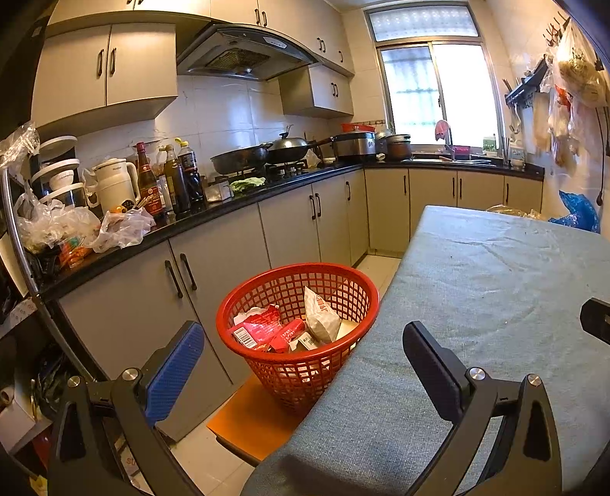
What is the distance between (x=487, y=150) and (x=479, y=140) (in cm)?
13.3

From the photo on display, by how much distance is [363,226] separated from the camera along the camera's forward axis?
185.1 cm

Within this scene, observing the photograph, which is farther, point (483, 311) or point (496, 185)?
point (496, 185)

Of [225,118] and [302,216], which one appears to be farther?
[225,118]

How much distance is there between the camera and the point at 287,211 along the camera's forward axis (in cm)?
105.8

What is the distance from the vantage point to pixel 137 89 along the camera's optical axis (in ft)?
1.898

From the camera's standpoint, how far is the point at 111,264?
1.529 feet

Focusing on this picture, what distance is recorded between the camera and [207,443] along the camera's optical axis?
2.081 feet

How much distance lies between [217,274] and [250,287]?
0.477 meters

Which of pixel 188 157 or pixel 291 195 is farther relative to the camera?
pixel 291 195

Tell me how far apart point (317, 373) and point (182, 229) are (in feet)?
1.960

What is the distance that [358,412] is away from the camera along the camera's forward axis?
0.144 meters

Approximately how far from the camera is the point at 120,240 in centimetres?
47.3

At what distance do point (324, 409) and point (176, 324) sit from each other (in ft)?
2.198

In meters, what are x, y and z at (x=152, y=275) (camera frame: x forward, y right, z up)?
(0.579, -0.442, -0.077)

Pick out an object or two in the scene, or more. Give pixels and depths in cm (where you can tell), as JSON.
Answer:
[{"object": "red mesh basket", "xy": [298, 329]}, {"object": "black kitchen counter", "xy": [267, 190], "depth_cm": 93.0}, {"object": "white crumpled bag", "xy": [321, 318], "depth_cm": 29.1}]

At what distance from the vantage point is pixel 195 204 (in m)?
0.820

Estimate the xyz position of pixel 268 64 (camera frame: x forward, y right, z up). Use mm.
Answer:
(1168, -231, 1172)
